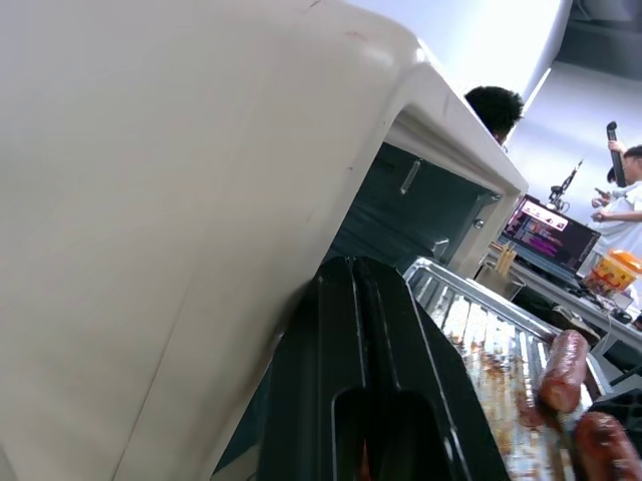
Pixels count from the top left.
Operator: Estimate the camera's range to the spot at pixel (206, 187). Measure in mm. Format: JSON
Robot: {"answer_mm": 78}
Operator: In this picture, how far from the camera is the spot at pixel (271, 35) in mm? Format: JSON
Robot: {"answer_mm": 73}
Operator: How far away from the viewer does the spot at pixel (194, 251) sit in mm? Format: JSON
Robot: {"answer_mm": 80}
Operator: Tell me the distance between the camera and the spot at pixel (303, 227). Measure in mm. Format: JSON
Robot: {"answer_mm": 76}
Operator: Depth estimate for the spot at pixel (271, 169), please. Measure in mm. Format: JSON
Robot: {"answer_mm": 74}
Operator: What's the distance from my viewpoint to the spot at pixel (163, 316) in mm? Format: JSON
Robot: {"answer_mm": 84}
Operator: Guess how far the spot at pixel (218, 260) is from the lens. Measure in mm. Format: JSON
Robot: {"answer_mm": 79}
